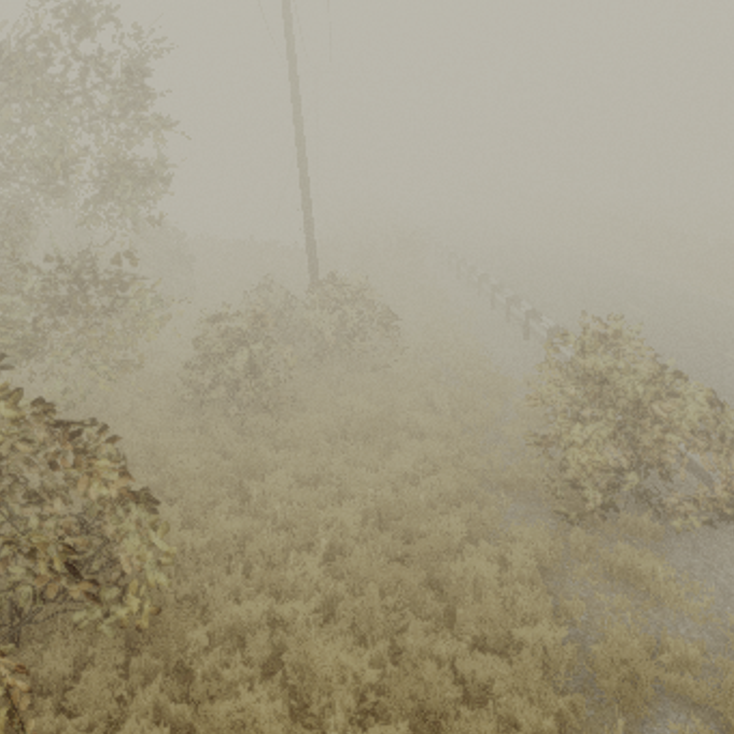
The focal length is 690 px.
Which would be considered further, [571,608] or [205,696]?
[571,608]

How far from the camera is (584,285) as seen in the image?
27.9 meters

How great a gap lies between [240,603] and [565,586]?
13.1ft

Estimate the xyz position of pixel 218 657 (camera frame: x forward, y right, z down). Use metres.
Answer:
(7.39, -1.62, 3.04)

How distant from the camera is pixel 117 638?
7274 mm

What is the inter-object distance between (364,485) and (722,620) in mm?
4578

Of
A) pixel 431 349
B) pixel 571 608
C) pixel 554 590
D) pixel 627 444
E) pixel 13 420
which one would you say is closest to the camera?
pixel 13 420

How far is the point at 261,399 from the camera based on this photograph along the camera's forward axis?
1431cm

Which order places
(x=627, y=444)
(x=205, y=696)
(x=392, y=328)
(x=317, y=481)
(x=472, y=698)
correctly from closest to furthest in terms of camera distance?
(x=205, y=696) < (x=472, y=698) < (x=627, y=444) < (x=317, y=481) < (x=392, y=328)

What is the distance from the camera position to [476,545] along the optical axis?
1039cm

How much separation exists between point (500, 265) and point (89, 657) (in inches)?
1097

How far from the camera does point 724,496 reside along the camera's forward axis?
34.3 feet

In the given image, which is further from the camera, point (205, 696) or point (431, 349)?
point (431, 349)

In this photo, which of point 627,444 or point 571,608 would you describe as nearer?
point 571,608

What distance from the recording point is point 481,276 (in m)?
26.3

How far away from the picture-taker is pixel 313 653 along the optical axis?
22.7 ft

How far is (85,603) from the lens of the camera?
23.8 ft

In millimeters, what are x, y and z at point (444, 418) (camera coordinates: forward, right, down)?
(14294, 1391, 959)
